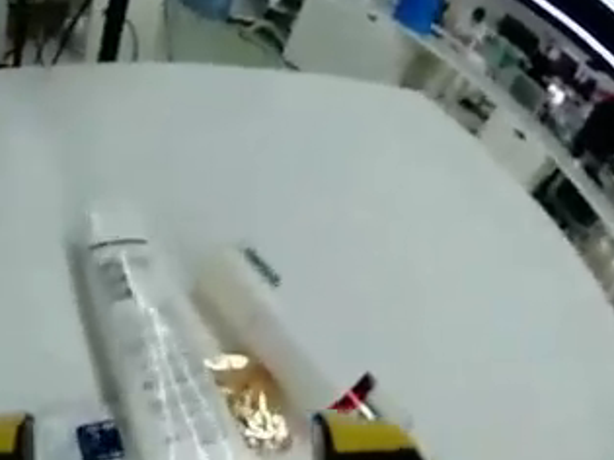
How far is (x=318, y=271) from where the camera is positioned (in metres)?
0.338

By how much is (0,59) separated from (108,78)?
57.34 inches

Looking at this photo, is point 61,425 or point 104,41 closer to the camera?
point 61,425

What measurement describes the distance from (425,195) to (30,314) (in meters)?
0.496

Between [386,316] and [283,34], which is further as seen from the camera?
[283,34]

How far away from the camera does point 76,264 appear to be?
230 mm

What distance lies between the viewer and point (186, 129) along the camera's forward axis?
397mm

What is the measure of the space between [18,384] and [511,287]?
555mm

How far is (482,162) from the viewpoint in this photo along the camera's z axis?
858mm

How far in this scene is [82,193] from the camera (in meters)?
0.272

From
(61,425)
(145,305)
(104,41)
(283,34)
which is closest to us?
(61,425)

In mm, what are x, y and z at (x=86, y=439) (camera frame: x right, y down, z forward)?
(-102, 106, 162)

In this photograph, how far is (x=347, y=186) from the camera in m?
0.464

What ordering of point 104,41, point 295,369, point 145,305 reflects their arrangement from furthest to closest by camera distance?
point 104,41 > point 295,369 > point 145,305

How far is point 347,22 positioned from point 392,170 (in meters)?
2.335

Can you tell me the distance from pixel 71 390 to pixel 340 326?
196 mm

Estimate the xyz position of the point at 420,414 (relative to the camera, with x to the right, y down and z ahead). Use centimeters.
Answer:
(9.5, 13.6, 28.5)

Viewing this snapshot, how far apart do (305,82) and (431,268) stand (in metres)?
0.384

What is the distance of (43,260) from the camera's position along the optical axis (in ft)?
0.717

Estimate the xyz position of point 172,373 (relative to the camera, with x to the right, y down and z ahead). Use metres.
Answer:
(-0.065, 0.073, 0.190)

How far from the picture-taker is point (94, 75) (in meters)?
0.399

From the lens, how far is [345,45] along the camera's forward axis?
8.388 ft

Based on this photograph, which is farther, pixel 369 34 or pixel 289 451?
pixel 369 34
